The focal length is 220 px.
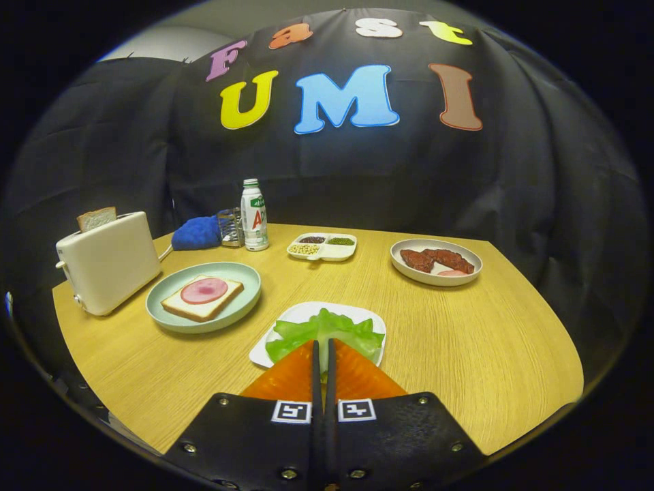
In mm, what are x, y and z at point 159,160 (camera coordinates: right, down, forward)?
(-945, -565, 905)

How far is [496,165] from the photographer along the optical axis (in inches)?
19.71

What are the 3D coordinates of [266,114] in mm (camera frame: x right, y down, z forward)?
(-232, -581, 694)

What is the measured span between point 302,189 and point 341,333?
2.200 feet

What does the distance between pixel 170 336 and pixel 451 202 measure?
0.768 m

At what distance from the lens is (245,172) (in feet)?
2.646

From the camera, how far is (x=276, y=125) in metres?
0.699

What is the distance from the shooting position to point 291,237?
69.5 centimetres

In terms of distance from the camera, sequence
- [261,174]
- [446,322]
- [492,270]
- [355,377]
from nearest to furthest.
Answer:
[355,377] → [446,322] → [492,270] → [261,174]

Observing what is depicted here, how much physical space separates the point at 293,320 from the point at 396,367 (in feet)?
0.496

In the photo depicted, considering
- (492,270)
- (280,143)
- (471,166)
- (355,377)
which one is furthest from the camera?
(280,143)

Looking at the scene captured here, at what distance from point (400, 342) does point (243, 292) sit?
0.249 meters

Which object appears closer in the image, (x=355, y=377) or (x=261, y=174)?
(x=355, y=377)

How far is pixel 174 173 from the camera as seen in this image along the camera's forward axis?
955mm

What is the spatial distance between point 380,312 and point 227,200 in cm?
84.1

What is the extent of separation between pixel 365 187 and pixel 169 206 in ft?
3.666

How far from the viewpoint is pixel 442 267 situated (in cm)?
41.6

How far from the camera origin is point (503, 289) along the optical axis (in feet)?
1.075

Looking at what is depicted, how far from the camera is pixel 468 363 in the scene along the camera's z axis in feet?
0.594

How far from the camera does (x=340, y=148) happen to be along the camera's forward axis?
65.1cm

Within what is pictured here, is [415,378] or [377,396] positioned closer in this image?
[377,396]

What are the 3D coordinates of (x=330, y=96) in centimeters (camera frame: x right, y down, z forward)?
(1.1, -57.4, 58.8)

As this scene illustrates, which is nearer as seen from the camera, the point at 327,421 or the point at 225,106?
the point at 327,421
